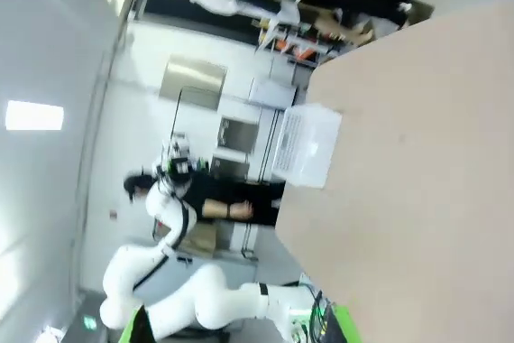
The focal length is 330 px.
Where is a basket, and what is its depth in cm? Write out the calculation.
Location: (307, 146)
Edge pixels: (296, 185), (315, 104)
Size in the image = sqrt((315 - 296)^2 + (185 - 104)^2) = 83 px
True size: about 20.4 cm
Depth = focal length * true size / size in the image = 330 * 20.4 / 83 = 81.1 cm
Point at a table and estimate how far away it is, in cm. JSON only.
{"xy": [414, 169], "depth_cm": 47.7}
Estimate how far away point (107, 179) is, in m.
3.911
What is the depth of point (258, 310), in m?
0.986
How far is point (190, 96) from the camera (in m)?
3.830
